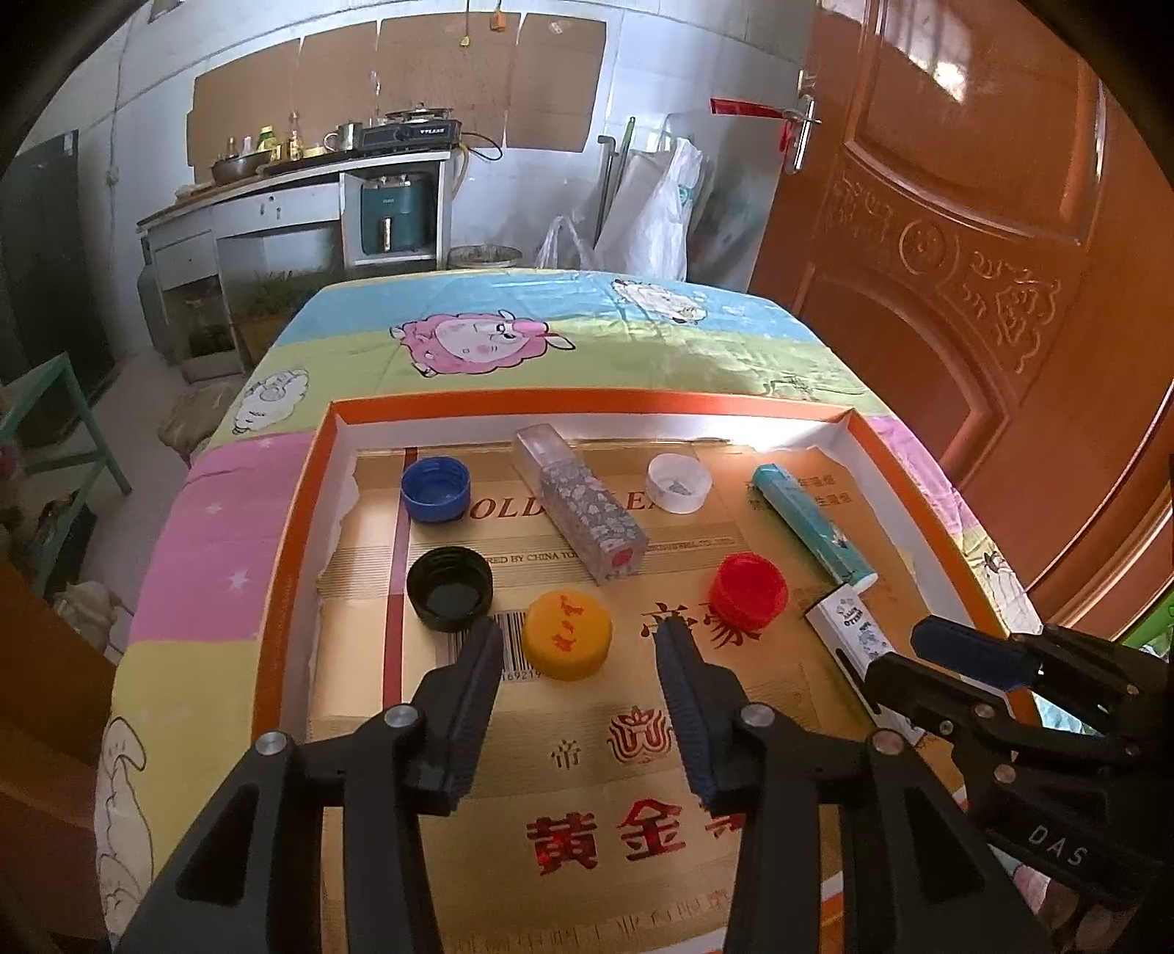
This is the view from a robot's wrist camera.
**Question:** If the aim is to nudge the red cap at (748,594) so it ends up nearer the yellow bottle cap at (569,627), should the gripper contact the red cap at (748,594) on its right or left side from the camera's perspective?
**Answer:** right

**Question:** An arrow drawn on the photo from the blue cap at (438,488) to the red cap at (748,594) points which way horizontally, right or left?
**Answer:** right

